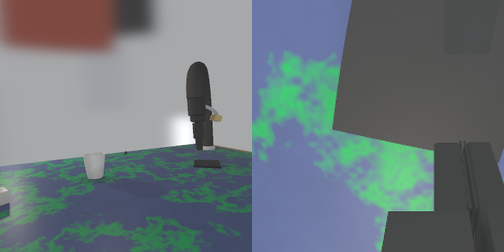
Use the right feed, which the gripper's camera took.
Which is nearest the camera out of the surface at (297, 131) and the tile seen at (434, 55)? tile seen at (434, 55)
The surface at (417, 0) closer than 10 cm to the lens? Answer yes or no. no
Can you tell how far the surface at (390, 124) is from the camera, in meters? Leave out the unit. 0.18
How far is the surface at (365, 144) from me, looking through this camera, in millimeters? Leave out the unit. 201
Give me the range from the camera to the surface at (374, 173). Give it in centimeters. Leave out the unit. 21
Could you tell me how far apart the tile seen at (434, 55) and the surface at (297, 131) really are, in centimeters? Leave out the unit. 10
